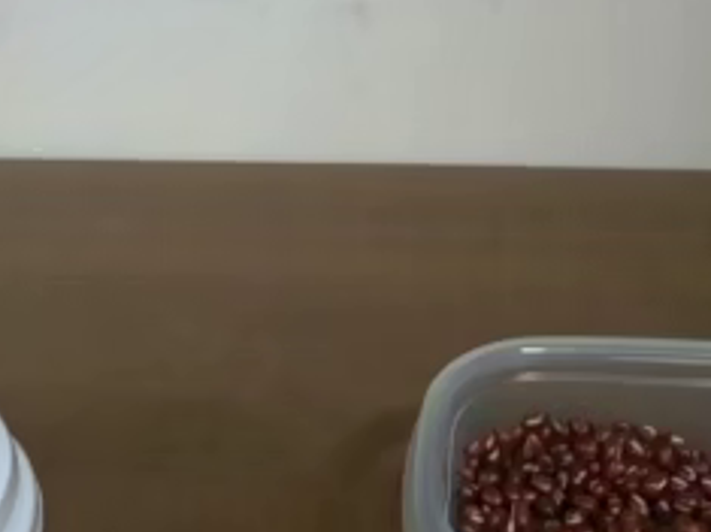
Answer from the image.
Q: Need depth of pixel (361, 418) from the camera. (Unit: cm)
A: 40.4 cm
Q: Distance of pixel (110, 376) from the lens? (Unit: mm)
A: 435 mm
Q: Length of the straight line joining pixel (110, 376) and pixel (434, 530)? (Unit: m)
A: 0.231 m
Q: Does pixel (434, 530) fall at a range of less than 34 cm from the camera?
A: yes
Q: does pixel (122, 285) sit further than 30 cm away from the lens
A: yes
